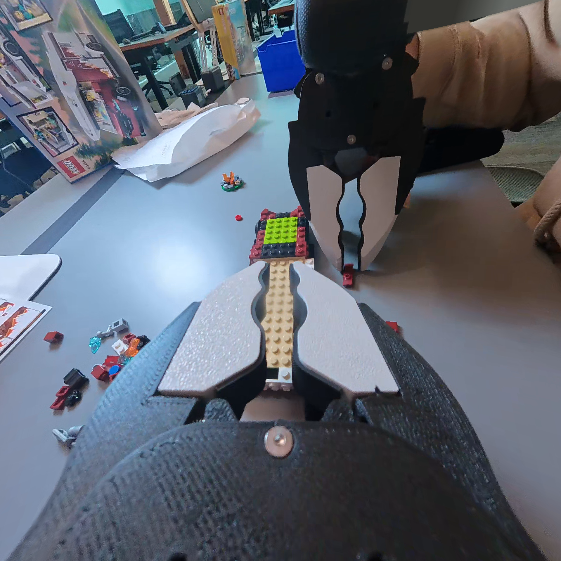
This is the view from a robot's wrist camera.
i need the depth for the instruction booklet at (15, 318)
[A] 51.9 centimetres
[B] 25.1 centimetres
[C] 12.2 centimetres
Answer: [B] 25.1 centimetres
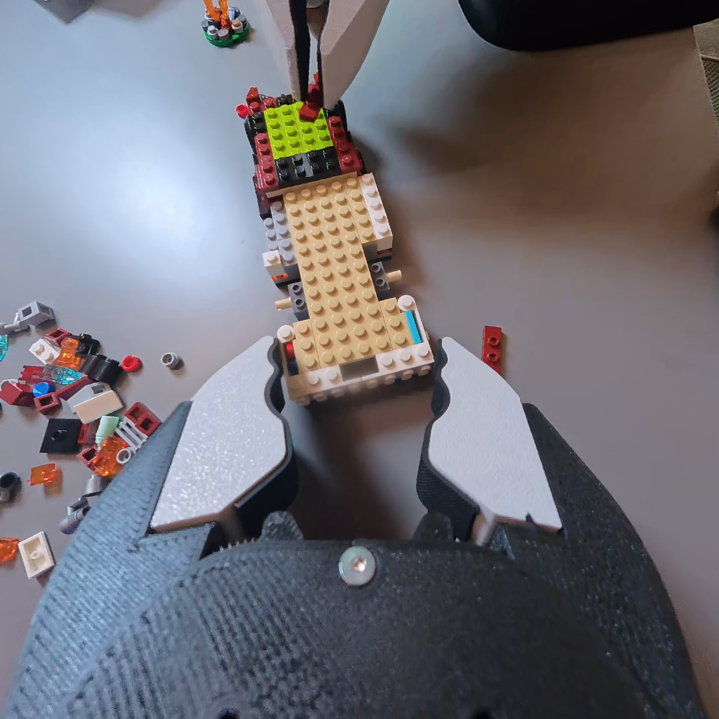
i need the depth for the point at (179, 138)
[A] 19.8 centimetres
[B] 38.1 centimetres
[C] 73.5 centimetres
Answer: [A] 19.8 centimetres
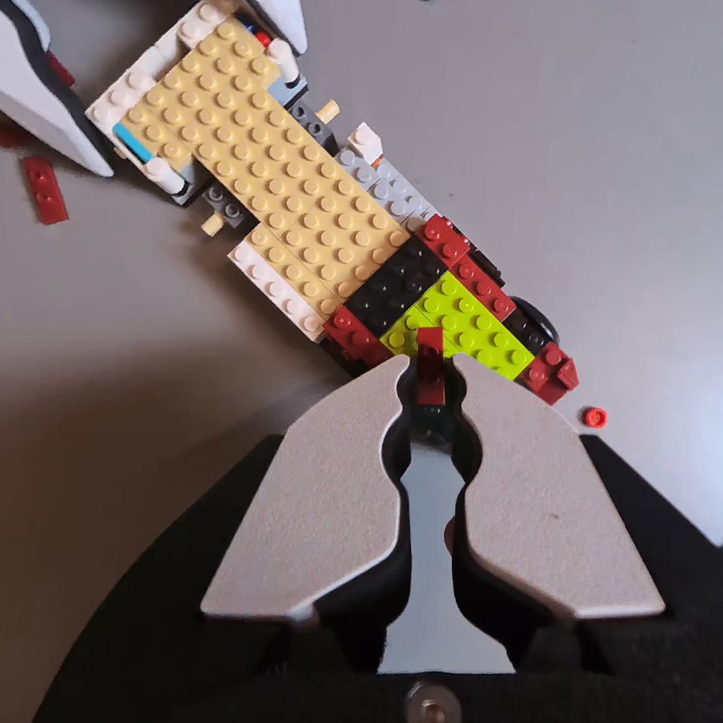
i need the depth for the small dark red plate at (430, 369)
[A] 14.3 centimetres
[B] 30.7 centimetres
Answer: [A] 14.3 centimetres
